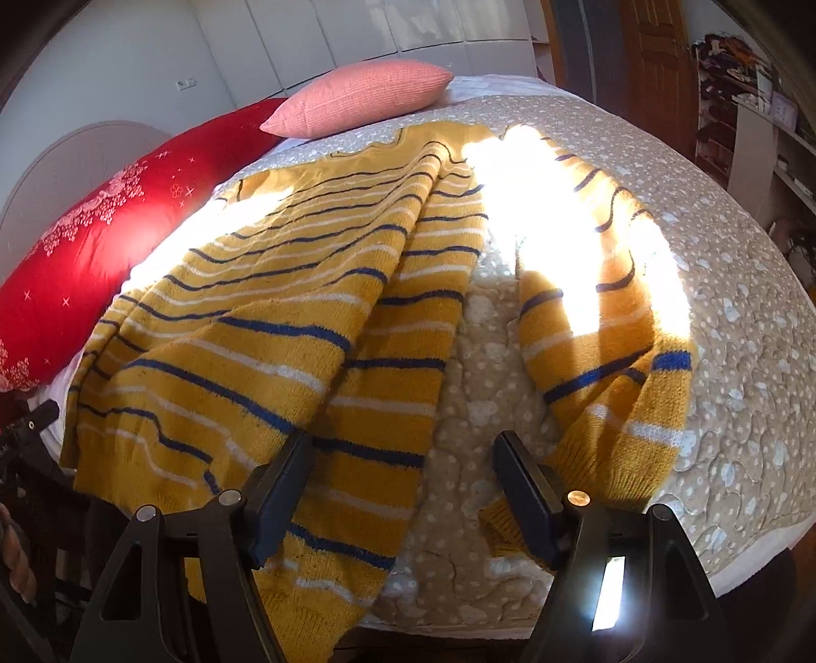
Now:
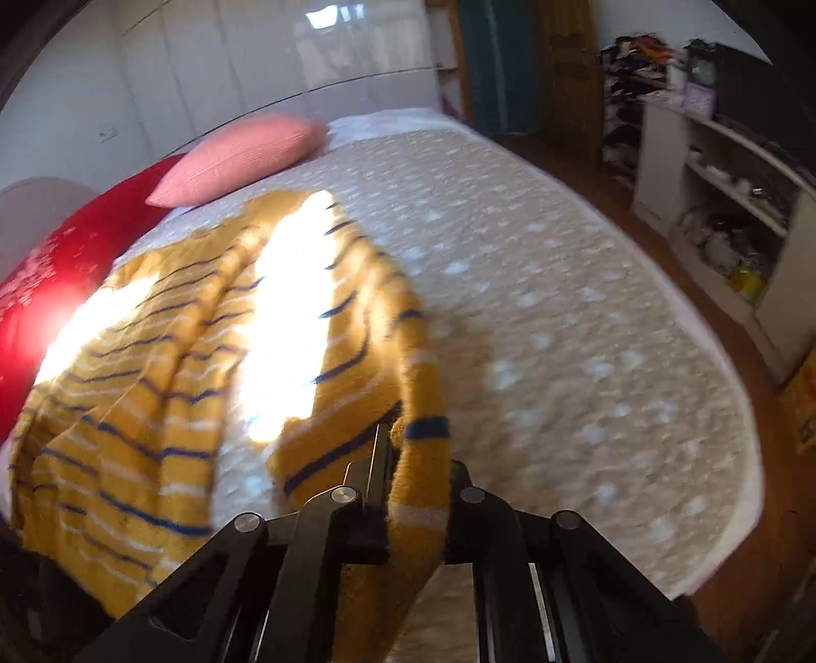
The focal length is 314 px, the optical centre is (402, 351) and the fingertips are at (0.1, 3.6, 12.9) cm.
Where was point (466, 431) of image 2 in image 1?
[723, 347]
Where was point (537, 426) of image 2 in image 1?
[757, 354]
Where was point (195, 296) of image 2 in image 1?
[407, 192]
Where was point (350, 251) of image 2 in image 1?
[592, 179]
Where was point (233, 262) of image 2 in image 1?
[437, 169]
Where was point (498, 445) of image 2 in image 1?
[740, 364]
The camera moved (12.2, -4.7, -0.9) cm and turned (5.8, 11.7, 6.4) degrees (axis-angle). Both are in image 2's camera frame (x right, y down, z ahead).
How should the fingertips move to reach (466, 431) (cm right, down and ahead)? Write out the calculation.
Same point in image 1: (723, 347)
Lens distortion: too large to triangulate
Estimated depth ≈ 14.5 cm
Right of the camera ≈ 3.1 cm
Down from the camera ≈ 3.8 cm
From the fingertips = (right, down, depth) − fingertips = (3.1, 3.8, 14.5) − (0.1, 3.6, 12.9) = (3.0, 0.2, 1.6) cm
Between the fingers? maybe
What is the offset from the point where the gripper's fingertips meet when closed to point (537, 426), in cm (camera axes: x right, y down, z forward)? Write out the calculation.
Same point in image 1: (757, 354)
Lens distortion: too large to triangulate
Estimated depth ≈ 14.0 cm
Right of the camera ≈ 6.6 cm
Down from the camera ≈ 3.6 cm
From the fingertips = (right, down, depth) − fingertips = (6.6, 3.6, 14.0) − (0.1, 3.6, 12.9) = (6.5, 0.0, 1.1) cm
Between the fingers? no
